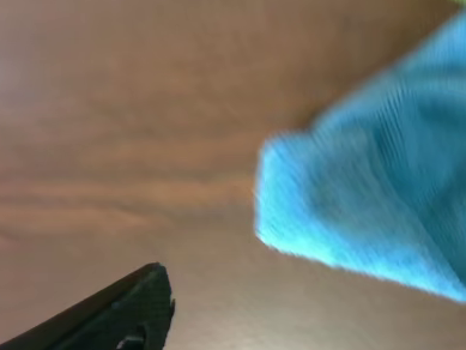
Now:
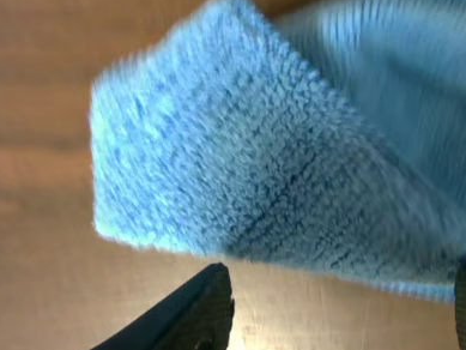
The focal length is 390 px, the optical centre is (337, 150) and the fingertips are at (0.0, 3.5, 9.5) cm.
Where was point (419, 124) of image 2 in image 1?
[447, 152]
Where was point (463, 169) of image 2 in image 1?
out of view
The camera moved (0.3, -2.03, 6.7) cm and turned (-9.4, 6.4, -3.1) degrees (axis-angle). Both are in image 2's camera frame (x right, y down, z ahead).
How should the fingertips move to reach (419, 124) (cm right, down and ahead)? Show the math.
Match in image 1: (447, 152)
Lens distortion: small
Corrected for the turn = (447, 152) rotated by (9.4, -6.4, 3.1) degrees = (404, 93)
Disparity in y = 93 - 124 = -31 px
Pixels from centre = 93 - 150 = -57 px
Depth = (focal length · move down - pixels from centre · move ahead) / disparity = (390 · (-2.03) - (-57) · 6.7) / (-31) = (-791.7 - (-381.9)) / (-31) = -409.8 / (-31) = 13.2 cm
Right of the camera = (x - centre x) · depth / focal length = (419 - 337) · 13.2 / 390 = 2.8 cm
Down from the camera = (y - centre y) · depth / focal length = (124 - 150) · 13.2 / 390 = -0.9 cm
From the fingertips = (right, down, depth) - fingertips = (2.8, -0.9, 13.2) - (0.0, 3.5, 9.5) = (2.8, -4.4, 3.7) cm
If I closed now, would that point be between the fingertips? no
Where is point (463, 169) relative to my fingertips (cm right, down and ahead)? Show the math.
Match in image 1: out of view, so can't triangulate
Depth ≈ 12.5 cm
Right of the camera = (x - centre x) · depth / focal length = (463 - 337) · 12.5 / 390 = 4.0 cm
Down from the camera = (y - centre y) · depth / focal length = (169 - 150) · 12.5 / 390 = 0.6 cm
From the fingertips = (right, down, depth) - fingertips = (4.0, 0.6, 12.5) - (0.0, 3.5, 9.5) = (4.0, -2.9, 3.0) cm
If I closed now, would that point be between the fingertips? no
